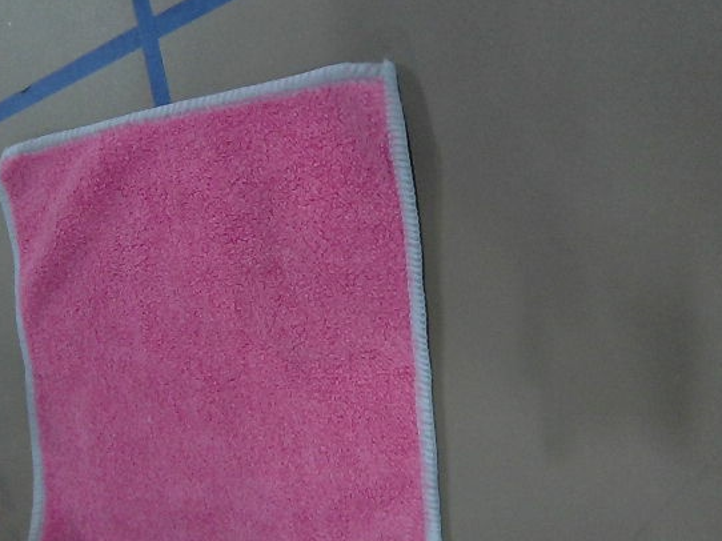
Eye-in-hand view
Operator: Distance from pixel (424, 211) to pixel (63, 91), in centimeters?
Robot: 20.5 cm
Operator: Distance from pixel (184, 107) to pixel (113, 16), in centimeters?
Robot: 6.3 cm
Operator: Distance from pixel (99, 219) to pixel (295, 73), in centimeters?
Robot: 13.0 cm
Operator: Pixel (424, 211) — depth, in centimeters?
Robot: 22.6 cm
Operator: How far does the camera sit from pixel (184, 107), in centimeters?
Robot: 27.0 cm
Operator: Would pixel (99, 219) be more than 10 cm from the camera in this shot?
Robot: Yep
